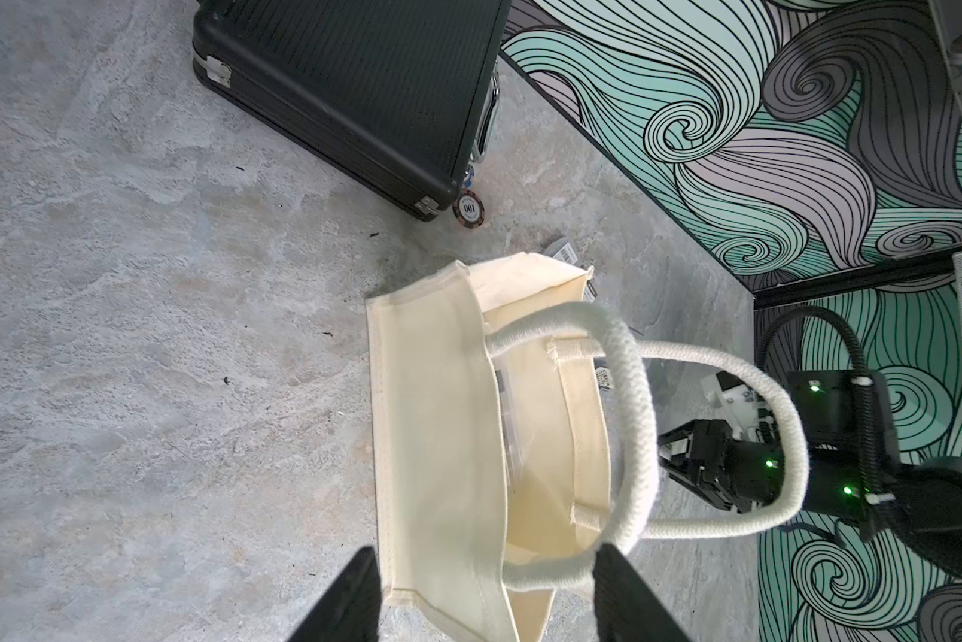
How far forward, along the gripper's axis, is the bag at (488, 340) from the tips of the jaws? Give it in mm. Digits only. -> 151
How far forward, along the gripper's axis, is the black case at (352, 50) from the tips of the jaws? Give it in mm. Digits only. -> 323
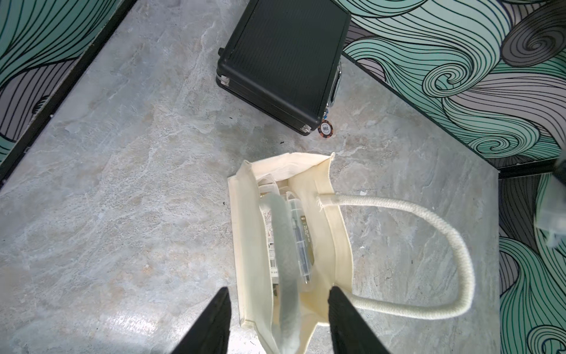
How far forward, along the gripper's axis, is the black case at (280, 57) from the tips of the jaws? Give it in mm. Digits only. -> 377
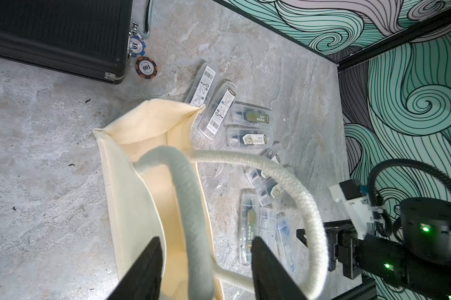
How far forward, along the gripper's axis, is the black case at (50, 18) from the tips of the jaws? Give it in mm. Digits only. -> 225
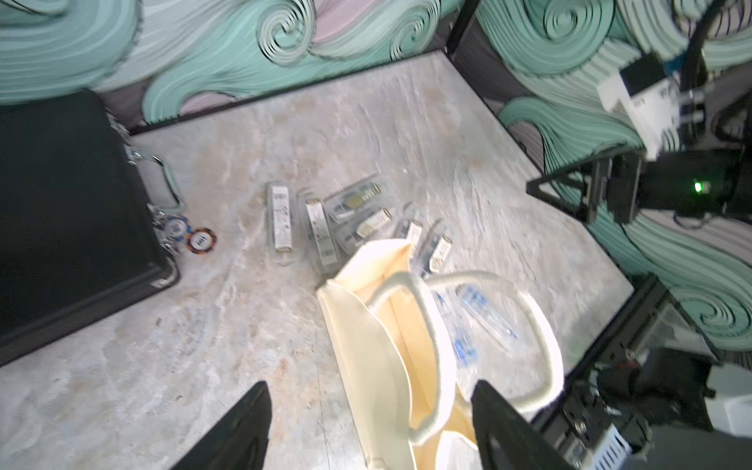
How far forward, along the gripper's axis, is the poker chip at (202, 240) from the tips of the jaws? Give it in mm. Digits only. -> 297
